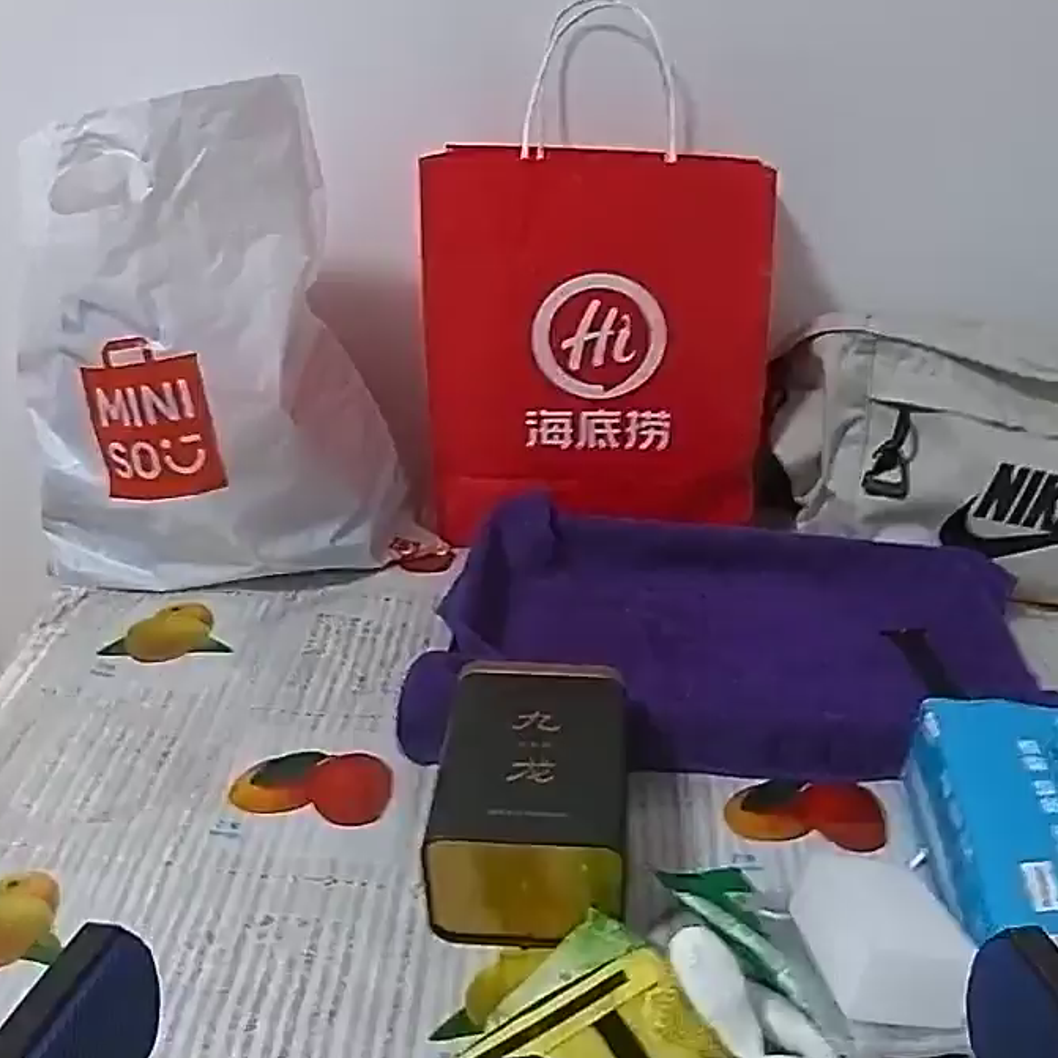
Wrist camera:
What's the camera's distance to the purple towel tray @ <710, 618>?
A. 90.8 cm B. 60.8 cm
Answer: B
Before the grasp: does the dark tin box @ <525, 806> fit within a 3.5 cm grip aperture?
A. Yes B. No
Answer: B
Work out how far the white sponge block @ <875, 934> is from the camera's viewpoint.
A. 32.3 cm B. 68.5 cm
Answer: A
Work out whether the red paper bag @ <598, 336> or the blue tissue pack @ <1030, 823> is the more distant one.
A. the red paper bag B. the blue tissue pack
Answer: A
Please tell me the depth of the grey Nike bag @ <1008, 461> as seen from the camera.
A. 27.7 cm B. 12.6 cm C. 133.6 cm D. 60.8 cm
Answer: D
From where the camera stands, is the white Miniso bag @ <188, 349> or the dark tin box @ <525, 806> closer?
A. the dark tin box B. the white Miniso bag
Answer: A
